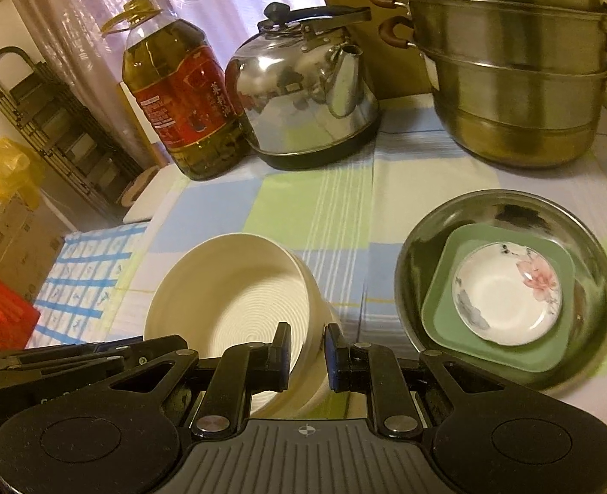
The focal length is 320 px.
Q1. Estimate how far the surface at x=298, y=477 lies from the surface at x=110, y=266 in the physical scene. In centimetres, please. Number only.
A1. 119.8

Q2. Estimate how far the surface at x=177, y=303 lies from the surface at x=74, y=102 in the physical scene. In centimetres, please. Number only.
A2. 231.4

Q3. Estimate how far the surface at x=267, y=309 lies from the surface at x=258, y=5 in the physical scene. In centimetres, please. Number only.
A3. 147.3

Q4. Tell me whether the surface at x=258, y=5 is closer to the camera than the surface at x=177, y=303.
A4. no

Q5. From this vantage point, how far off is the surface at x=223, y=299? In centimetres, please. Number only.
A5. 20.1

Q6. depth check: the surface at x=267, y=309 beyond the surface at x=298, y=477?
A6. yes

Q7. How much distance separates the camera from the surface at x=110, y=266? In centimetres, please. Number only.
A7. 101.4

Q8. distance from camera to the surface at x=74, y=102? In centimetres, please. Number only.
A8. 161.6

